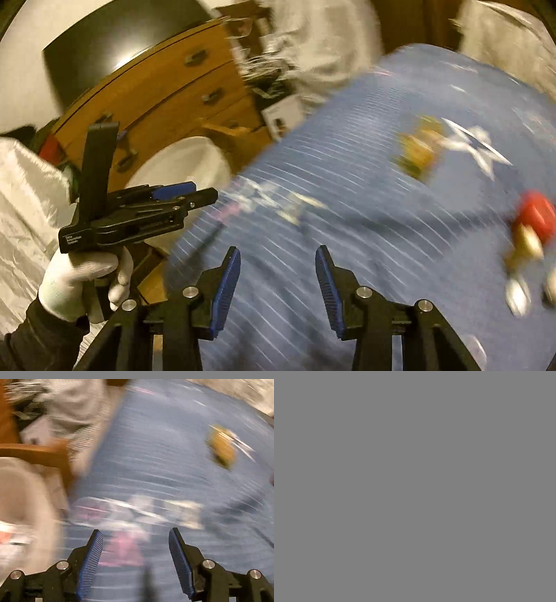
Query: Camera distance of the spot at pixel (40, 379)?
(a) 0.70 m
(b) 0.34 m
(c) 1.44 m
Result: a
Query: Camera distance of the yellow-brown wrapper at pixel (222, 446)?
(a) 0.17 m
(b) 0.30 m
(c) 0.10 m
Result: b
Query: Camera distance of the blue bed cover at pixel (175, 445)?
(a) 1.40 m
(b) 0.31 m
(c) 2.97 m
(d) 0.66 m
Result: b
